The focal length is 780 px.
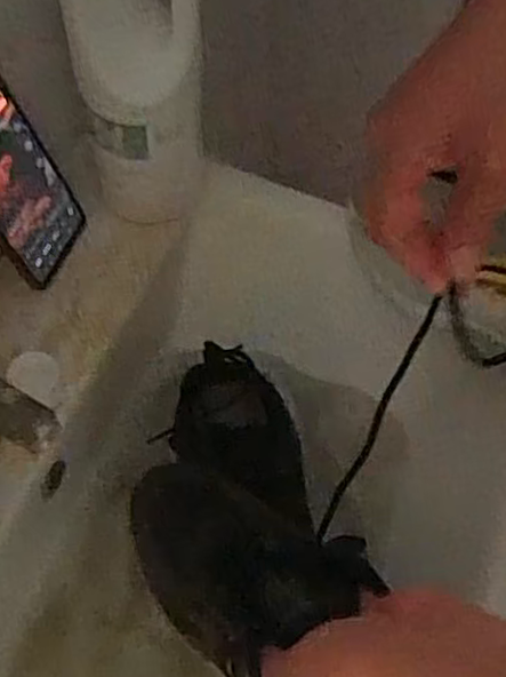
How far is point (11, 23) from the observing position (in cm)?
57.1

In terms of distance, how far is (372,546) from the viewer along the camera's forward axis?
0.568 metres

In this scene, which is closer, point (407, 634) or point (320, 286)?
point (407, 634)

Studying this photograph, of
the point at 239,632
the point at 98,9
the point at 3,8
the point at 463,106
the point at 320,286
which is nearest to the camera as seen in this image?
the point at 463,106

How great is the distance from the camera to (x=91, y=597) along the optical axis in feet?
1.960

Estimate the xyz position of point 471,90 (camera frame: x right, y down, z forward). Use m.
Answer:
(0.084, -0.094, 0.318)

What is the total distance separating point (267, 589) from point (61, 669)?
226 mm

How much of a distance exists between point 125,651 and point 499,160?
1.480 ft

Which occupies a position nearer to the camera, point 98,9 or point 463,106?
point 463,106

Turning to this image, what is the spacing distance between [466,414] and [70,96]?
0.399 m

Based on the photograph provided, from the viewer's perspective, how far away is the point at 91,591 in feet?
1.965

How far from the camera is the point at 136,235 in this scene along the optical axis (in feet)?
2.152

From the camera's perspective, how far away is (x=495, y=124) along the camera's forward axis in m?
0.321

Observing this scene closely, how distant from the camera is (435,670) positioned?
1.032ft

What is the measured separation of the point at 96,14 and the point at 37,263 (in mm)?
192

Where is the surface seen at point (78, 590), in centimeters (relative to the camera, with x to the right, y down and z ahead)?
(-14.0, 20.2, 59.8)

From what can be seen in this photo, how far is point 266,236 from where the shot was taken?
672mm

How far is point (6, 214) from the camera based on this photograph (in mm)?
572

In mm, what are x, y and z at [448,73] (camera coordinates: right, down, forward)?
(76, -101, 320)

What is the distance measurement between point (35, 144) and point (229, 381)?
22.8 cm

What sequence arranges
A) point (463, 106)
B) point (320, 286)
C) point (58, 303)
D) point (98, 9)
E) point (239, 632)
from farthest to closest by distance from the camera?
point (320, 286)
point (58, 303)
point (98, 9)
point (239, 632)
point (463, 106)

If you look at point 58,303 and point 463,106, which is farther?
point 58,303

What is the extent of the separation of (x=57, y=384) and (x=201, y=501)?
0.158 meters
